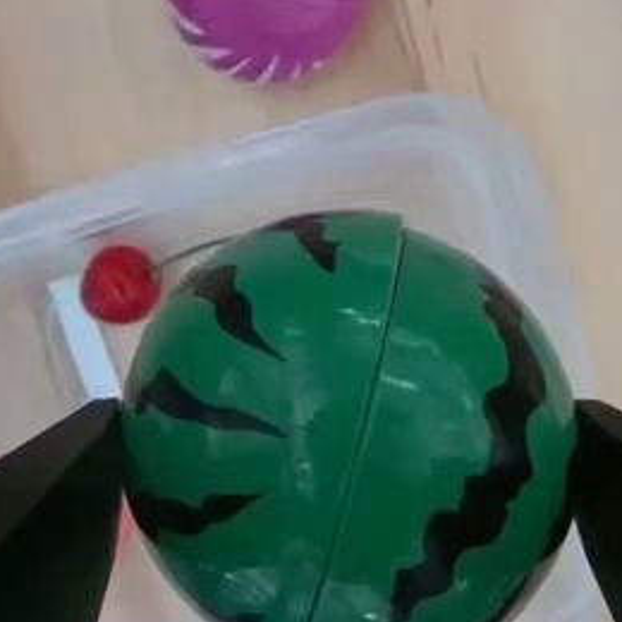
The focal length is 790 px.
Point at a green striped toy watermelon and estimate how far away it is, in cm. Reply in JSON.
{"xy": [350, 434], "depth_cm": 8.6}
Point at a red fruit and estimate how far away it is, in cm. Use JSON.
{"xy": [120, 281], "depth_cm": 23.1}
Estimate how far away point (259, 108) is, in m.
0.237
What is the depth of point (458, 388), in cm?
8.7
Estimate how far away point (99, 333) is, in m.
0.255
